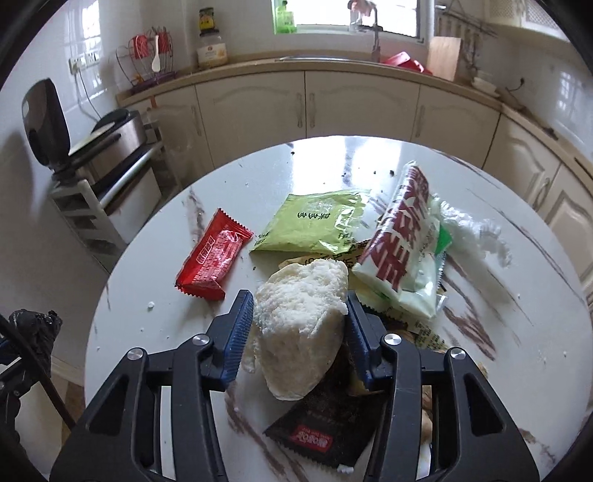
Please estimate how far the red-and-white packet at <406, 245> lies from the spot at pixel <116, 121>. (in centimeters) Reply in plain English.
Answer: Roughly 87.9 cm.
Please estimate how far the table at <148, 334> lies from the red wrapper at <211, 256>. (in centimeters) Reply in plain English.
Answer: Roughly 7.8 cm.
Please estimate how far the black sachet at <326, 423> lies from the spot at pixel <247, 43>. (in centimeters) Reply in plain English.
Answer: Roughly 150.3 cm.
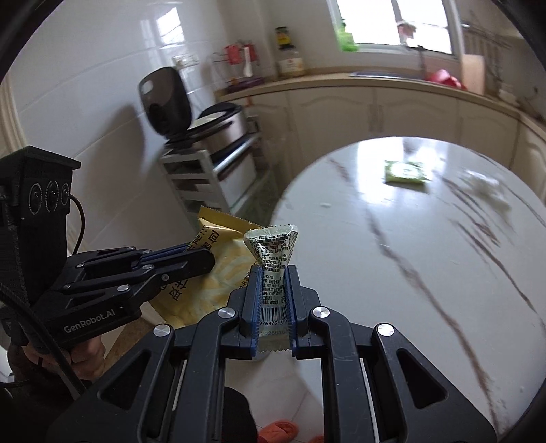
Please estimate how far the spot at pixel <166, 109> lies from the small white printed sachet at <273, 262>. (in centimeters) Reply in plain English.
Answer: Roughly 72.7 cm.
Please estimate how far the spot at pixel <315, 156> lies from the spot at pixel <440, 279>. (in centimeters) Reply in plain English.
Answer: Roughly 104.6 cm.
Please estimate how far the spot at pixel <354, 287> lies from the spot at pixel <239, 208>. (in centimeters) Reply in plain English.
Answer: Roughly 86.6 cm.
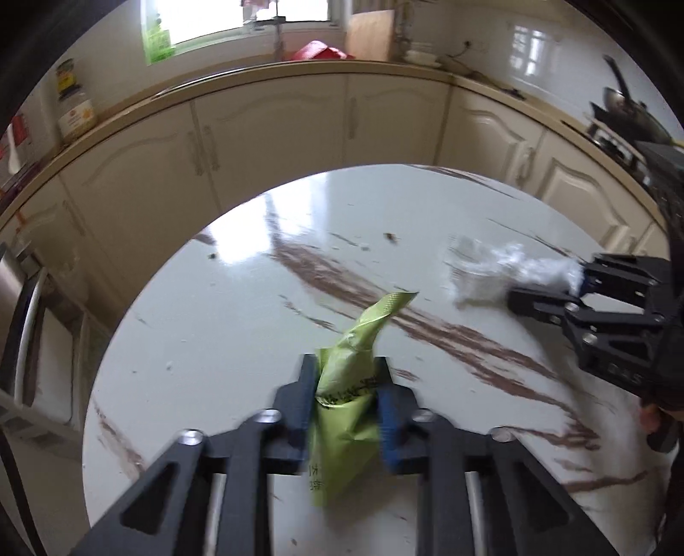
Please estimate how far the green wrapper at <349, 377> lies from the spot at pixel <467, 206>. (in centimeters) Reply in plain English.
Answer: Roughly 23.3 cm.
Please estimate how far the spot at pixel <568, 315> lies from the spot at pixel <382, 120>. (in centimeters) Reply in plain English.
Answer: Roughly 80.6 cm.
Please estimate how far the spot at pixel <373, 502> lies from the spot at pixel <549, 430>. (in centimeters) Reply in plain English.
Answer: Roughly 11.6 cm.
